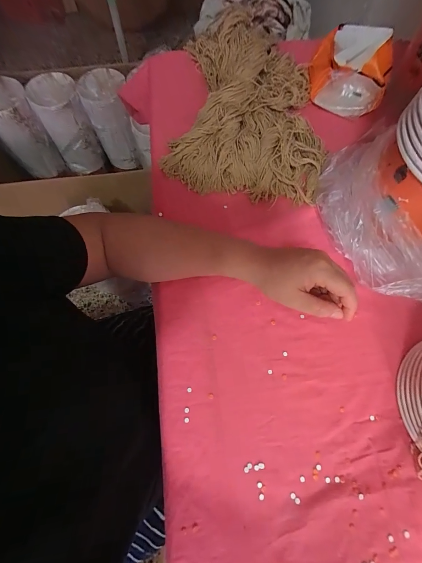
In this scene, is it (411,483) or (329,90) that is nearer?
(411,483)

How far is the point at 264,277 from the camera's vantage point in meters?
0.30

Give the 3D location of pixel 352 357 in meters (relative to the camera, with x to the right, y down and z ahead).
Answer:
(0.176, 0.094, 0.334)

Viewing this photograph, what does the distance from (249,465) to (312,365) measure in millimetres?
133

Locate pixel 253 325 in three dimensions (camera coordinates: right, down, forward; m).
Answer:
(0.055, 0.057, 0.347)

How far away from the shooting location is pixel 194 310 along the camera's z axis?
1.147 ft

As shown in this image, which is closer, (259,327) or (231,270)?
(231,270)

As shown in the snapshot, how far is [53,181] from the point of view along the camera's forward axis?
77.7 centimetres

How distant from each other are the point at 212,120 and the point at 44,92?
820mm

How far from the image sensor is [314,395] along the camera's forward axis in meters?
0.32

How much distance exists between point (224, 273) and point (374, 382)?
0.738 feet

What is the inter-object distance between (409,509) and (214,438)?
8.43 inches

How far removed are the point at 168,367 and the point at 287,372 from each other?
0.14 m

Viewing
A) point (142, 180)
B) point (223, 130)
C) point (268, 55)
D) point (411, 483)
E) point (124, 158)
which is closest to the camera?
point (411, 483)

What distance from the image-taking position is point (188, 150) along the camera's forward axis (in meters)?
0.41

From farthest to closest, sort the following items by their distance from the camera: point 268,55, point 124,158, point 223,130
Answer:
point 124,158 > point 268,55 > point 223,130

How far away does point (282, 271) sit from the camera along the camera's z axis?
11.29 inches

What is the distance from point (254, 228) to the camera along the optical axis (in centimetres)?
39.1

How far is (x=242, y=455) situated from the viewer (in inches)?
11.69

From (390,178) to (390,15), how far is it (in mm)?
967

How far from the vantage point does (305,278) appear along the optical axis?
27.8 centimetres

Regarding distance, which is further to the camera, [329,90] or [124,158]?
[124,158]

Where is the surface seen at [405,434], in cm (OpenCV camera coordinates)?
(21.9, 17.3, 30.2)
